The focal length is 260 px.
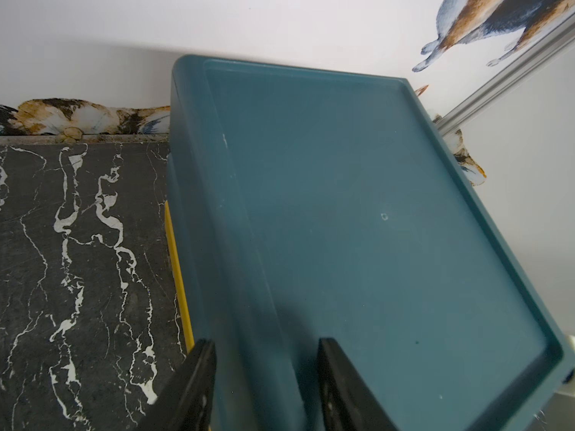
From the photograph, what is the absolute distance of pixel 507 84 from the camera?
57.9 cm

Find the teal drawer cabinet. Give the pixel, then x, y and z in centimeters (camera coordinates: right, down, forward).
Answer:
(365, 230), at (4.0, 0.7, 13.7)

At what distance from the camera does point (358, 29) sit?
1.093 ft

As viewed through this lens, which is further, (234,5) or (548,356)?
(234,5)

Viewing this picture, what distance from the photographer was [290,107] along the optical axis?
145 millimetres

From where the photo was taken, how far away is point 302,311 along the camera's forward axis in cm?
10.4

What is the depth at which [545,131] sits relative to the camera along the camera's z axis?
56.4 centimetres

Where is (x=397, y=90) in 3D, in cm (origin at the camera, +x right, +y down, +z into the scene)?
(8.4, -9.1, 20.2)

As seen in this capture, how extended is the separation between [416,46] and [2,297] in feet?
1.933

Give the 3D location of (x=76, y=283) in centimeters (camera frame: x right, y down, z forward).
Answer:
(-21.3, 6.5, 24.4)

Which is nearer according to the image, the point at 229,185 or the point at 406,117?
the point at 229,185

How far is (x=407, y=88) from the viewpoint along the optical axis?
202 mm

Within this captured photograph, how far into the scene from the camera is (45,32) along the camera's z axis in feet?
0.695

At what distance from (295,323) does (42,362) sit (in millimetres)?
262

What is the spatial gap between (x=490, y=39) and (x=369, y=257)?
553 millimetres

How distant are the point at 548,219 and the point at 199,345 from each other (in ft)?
2.501

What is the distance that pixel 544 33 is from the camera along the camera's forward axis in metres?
0.513
